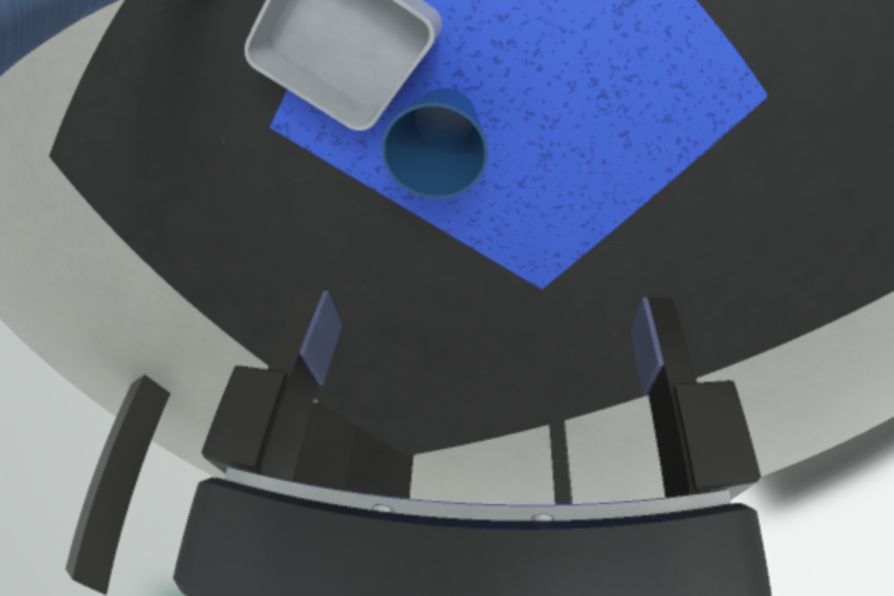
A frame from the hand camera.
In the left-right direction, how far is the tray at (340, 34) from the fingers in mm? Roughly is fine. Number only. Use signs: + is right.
-149

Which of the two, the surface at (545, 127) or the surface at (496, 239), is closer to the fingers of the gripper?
surface at (545, 127)

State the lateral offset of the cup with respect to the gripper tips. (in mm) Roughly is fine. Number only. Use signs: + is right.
-70

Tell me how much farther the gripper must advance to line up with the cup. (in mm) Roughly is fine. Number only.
284

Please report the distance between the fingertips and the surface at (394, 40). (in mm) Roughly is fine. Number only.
307

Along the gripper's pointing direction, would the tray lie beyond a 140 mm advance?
yes

